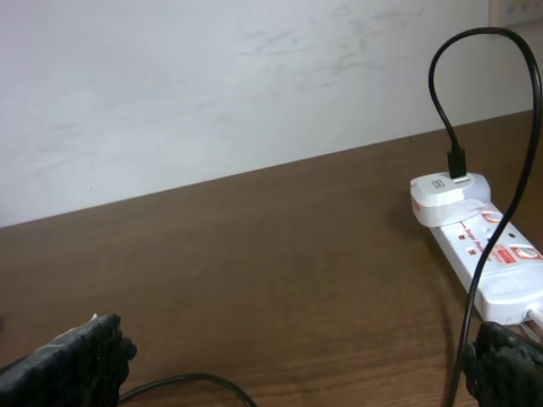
[INFO] closest between the spot at <28, 381> and the spot at <317, 374>: the spot at <28, 381>
[INFO] distance from camera to the spot at <19, 122>: 23.9 in
[INFO] lens-to-spot at <149, 127> distance: 23.9 in
[INFO] range to the spot at <199, 345>: 13.0 in
